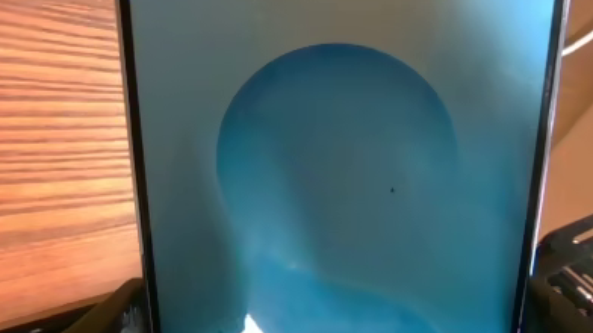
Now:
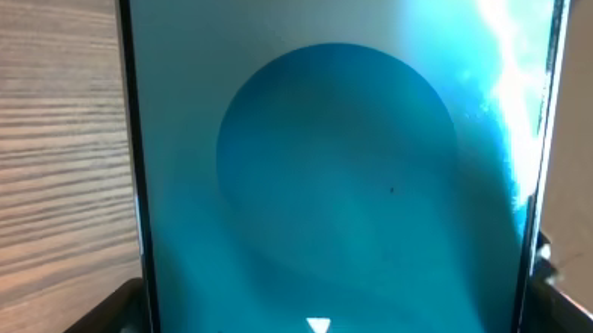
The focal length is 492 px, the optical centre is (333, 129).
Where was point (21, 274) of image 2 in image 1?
[104, 208]
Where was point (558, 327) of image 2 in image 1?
on the gripper
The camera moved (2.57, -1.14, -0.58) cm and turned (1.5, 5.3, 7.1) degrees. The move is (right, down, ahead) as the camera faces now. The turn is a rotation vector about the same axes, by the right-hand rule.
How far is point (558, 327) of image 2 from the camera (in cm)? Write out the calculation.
Match in image 1: it moves with the camera, so can't triangulate
Depth ≈ 7.1 cm
